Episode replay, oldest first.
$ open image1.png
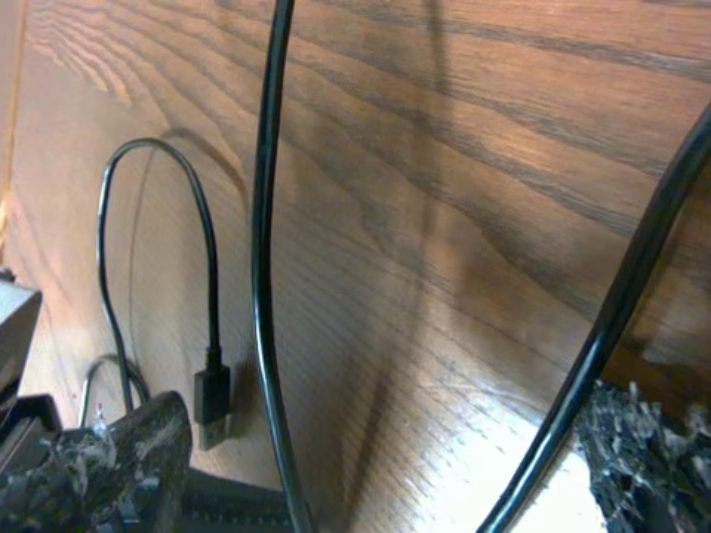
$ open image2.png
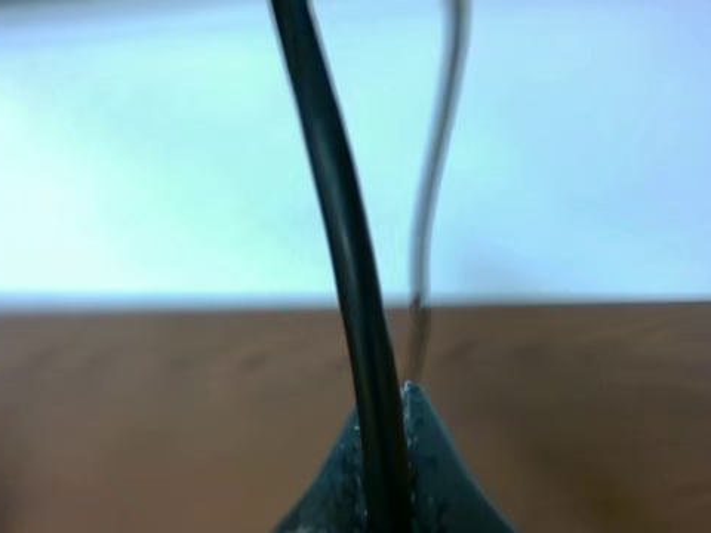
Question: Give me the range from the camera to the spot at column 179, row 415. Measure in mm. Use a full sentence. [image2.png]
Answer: The z-distance from the camera to the spot at column 179, row 415 is 537 mm.

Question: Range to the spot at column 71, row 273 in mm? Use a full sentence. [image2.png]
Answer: The spot at column 71, row 273 appears at a camera distance of 626 mm.

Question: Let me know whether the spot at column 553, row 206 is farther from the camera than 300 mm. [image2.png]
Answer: yes

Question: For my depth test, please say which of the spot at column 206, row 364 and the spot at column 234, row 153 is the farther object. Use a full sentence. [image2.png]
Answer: Comparing the spot at column 234, row 153 and the spot at column 206, row 364, the more distant object is the spot at column 206, row 364.

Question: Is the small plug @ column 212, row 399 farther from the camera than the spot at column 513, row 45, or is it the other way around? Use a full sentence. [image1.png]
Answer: Between the spot at column 513, row 45 and the small plug @ column 212, row 399, the one that lies farther from the camera is the small plug @ column 212, row 399.

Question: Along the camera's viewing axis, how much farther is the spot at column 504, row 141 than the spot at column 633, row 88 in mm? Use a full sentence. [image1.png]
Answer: The spot at column 504, row 141 is farther from the camera than the spot at column 633, row 88 by 21 mm.

